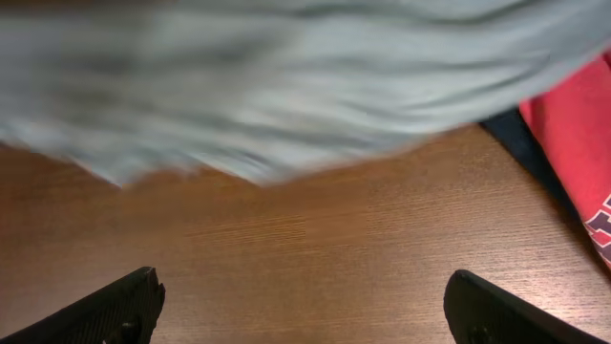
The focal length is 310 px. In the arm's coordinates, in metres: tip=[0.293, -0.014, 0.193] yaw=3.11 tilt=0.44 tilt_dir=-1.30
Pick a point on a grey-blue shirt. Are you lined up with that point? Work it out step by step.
Grey-blue shirt: pixel (285, 86)
Where the gripper would land: (333, 204)
Offset right in the picture ~ -0.047 m
Offset up in the picture ~ 0.114 m
Picture right, in the arm's axes = (cos(yaw), sin(yaw)) = (cos(3.11), sin(3.11)) = (-1.000, 0.032)
Picture up, in the arm's axes = (-sin(yaw), cos(yaw)) = (-0.032, -1.000)
Move = offset right * picture right + offset up * picture up = -0.047 * (-1.000, 0.032) + 0.114 * (-0.032, -1.000) = (0.043, -0.116) m
Target = tip + move = (0.293, -0.014) + (0.043, -0.116) = (0.336, -0.130) m
Distance to move = sqrt(0.043**2 + (-0.116)**2) = 0.124 m
Lined up (within 0.02 m)? 0.124 >= 0.02, so no
